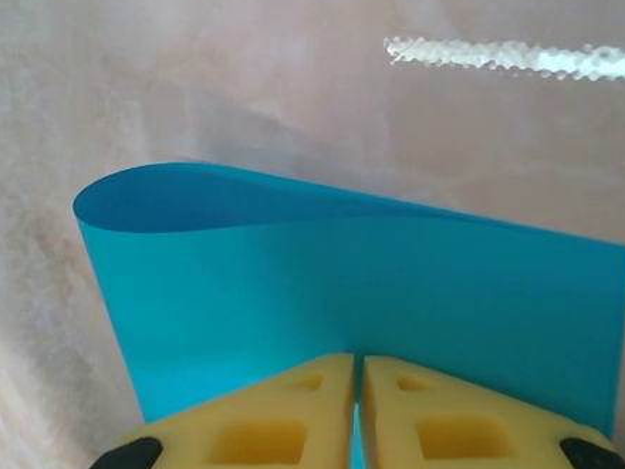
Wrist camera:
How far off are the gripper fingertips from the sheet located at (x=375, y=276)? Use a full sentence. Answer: Measured at the fingertips, my distance to the sheet located at (x=375, y=276) is 0.8 inches.
